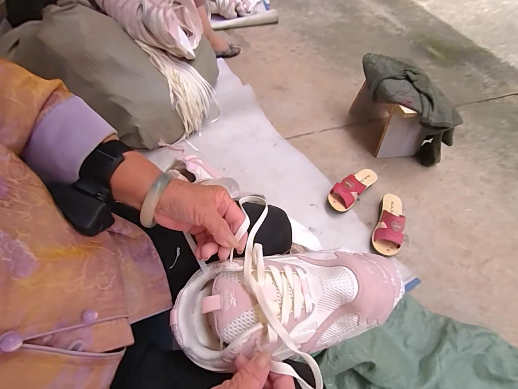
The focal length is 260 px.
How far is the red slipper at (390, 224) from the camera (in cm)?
82.6
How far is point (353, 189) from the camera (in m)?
0.872
